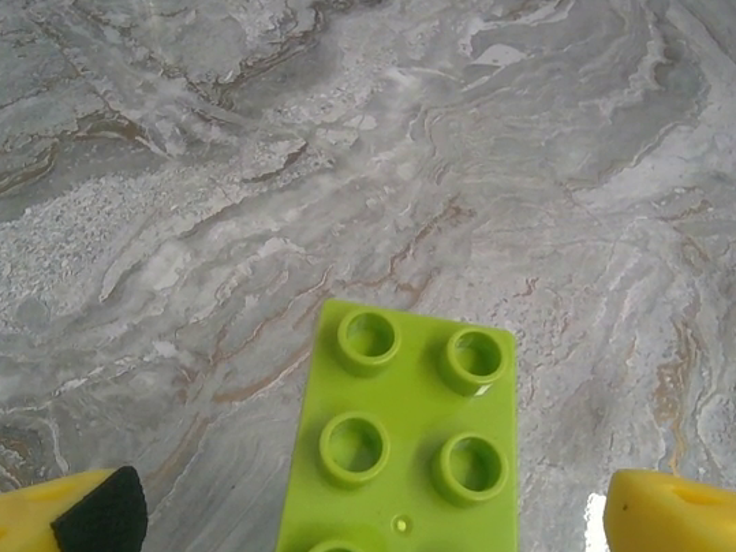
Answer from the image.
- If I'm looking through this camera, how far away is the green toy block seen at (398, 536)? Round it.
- about 7 cm
